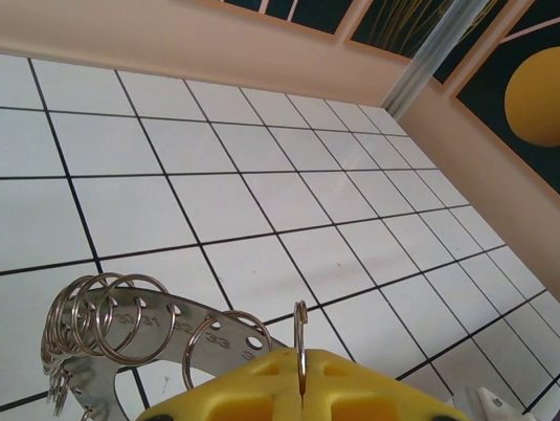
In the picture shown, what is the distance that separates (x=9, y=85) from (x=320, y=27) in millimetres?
485

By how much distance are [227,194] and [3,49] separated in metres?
0.318

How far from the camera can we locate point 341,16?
72.6 cm

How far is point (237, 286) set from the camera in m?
0.404

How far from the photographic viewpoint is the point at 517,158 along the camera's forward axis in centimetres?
78.8

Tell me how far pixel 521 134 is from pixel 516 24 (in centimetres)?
20.9

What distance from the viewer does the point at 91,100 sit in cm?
49.6

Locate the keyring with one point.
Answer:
(300, 324)

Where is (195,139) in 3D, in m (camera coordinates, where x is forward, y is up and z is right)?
(0.537, 0.090, -0.109)

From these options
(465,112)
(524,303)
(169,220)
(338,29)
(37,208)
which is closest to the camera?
(37,208)

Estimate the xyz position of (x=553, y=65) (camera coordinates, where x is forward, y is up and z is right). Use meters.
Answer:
(0.735, 0.263, 0.495)

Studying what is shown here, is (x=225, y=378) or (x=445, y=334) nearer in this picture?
(x=225, y=378)

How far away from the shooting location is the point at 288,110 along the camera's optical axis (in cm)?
71.3

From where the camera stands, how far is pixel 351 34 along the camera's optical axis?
766mm

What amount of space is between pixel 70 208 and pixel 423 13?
0.753 meters

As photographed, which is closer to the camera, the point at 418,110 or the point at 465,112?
the point at 465,112

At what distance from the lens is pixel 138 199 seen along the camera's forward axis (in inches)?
16.68

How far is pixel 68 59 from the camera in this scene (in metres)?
0.545
